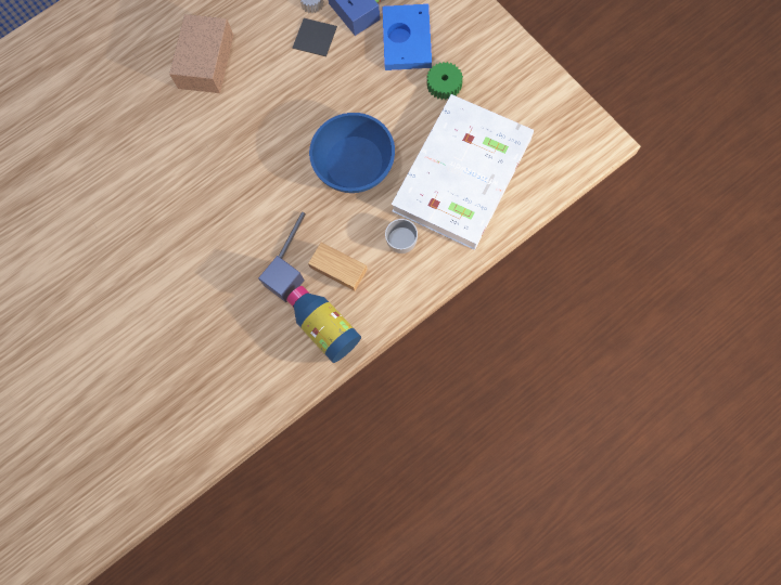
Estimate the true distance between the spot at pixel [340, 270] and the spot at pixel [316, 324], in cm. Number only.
9.3
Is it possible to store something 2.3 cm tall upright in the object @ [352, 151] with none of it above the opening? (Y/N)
Y
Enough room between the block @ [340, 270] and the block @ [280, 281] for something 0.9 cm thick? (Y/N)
Y
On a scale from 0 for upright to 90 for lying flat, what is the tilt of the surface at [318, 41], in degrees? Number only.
90
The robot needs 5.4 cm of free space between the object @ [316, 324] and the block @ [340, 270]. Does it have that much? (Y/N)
N
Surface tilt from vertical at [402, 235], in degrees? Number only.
90
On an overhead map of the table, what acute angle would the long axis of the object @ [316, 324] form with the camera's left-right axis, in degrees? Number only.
47
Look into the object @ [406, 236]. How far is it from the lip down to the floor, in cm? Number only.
2.6
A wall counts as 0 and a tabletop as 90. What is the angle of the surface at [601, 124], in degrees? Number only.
90
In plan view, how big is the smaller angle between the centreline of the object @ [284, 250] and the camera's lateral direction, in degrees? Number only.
65
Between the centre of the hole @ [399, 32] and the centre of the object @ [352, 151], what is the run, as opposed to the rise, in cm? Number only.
21.8
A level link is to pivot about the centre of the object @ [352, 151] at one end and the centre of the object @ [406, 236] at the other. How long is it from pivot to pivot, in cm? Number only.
14.2
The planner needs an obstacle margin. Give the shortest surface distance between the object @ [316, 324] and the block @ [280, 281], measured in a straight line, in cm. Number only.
0.7
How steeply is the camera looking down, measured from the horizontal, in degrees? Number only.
75
